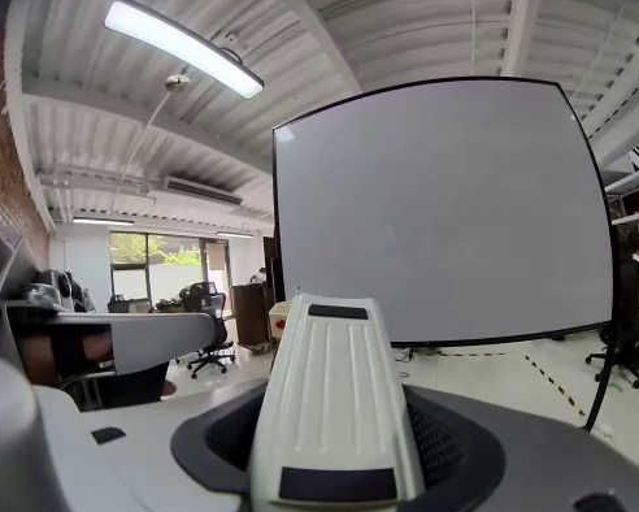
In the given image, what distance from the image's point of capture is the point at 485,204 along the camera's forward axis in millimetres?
432

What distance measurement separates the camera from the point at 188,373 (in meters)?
2.06

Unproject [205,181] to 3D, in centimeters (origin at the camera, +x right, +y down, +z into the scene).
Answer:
(-190.9, -128.1, 304.3)

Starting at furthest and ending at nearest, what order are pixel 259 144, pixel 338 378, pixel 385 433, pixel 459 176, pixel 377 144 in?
pixel 259 144 → pixel 377 144 → pixel 459 176 → pixel 338 378 → pixel 385 433

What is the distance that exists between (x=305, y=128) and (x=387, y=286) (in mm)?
649

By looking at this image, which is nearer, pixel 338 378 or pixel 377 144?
pixel 338 378

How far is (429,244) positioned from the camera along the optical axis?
0.49 meters

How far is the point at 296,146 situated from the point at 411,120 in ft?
1.35

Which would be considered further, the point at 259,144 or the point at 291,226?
the point at 259,144

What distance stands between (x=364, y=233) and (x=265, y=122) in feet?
7.34

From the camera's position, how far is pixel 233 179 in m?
3.18

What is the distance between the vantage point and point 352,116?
2.021 ft

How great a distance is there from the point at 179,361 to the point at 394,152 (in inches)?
139.61

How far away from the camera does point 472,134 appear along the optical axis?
45.0 cm

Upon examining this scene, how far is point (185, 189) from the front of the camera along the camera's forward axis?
263.8 centimetres

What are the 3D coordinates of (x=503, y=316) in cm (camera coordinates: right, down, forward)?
(49.9, 15.3, 38.8)

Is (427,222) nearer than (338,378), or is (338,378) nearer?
(338,378)

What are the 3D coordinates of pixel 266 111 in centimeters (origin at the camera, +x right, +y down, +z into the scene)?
(-58.0, -156.6, 188.6)

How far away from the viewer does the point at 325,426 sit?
57 mm

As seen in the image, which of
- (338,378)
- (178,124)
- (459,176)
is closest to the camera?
(338,378)

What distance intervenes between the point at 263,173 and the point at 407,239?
287.0 centimetres

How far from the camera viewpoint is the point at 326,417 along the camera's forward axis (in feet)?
0.20

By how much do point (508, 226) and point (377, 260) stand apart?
388 millimetres
